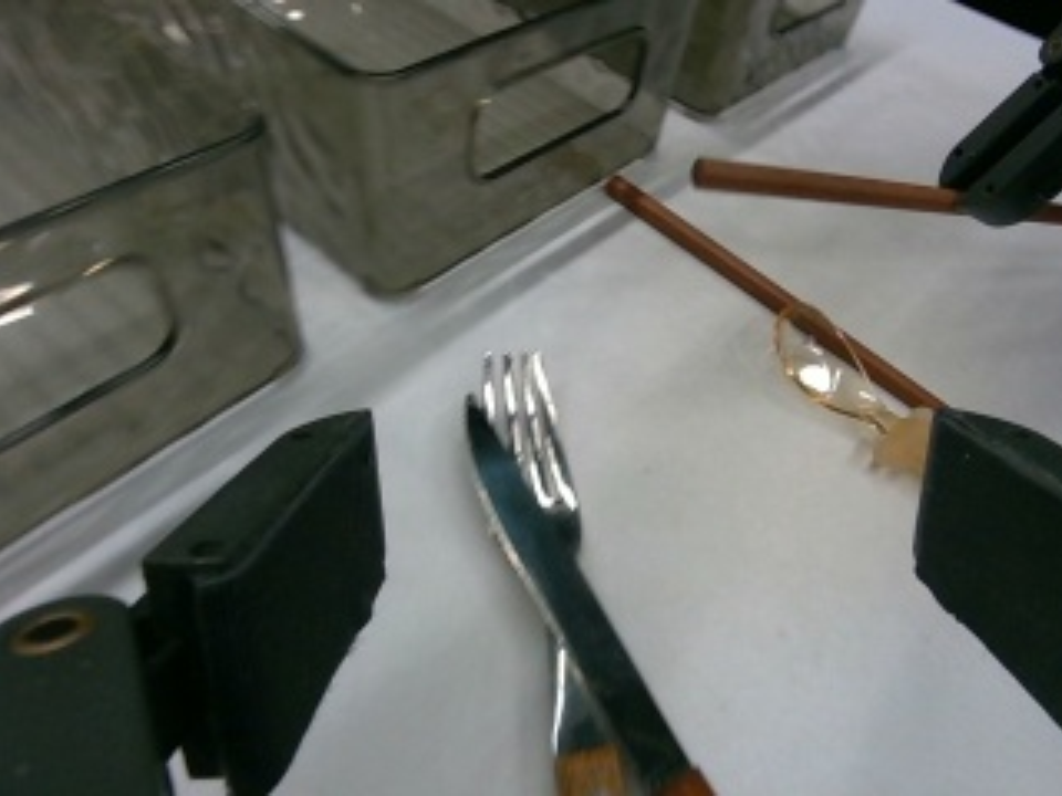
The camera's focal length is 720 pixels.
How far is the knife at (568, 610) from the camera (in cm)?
16.3
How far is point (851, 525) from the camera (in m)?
0.206
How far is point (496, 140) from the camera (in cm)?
22.9
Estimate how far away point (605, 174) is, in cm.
28.3
